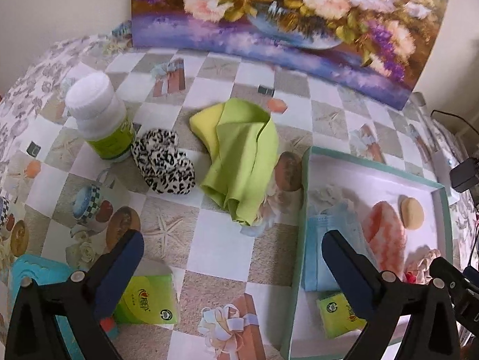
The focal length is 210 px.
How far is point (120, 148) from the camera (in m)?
0.213
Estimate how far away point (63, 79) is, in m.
0.305
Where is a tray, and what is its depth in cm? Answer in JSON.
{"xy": [305, 344], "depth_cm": 15.5}
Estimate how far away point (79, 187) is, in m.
0.214
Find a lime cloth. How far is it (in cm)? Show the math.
Location: (238, 135)
Edges: (210, 167), (277, 155)
Size in the image = √((277 − 210)² + (167 − 155)²) = 68 px
Actual size ≈ 6.7 cm
Depth = focal length × actual size / size in the image = 210 × 6.7 / 68 = 20.7 cm
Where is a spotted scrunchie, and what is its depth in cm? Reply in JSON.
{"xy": [166, 168], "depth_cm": 20.1}
